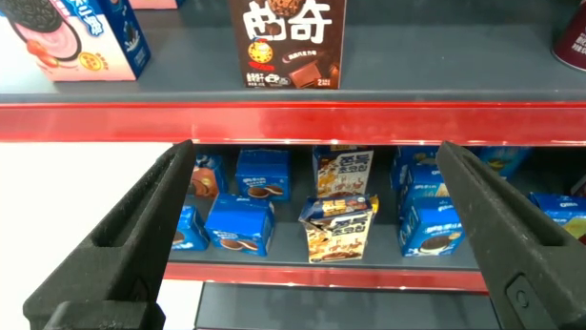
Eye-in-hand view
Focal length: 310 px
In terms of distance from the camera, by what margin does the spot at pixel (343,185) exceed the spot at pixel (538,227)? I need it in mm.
528
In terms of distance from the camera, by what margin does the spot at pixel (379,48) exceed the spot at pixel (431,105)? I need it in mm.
88
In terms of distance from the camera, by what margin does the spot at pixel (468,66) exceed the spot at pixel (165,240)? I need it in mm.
199
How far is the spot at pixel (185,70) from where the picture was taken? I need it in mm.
280
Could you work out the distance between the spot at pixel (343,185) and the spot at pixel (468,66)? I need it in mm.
350
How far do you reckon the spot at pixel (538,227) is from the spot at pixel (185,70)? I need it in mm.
274
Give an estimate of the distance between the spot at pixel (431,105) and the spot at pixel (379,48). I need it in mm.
116
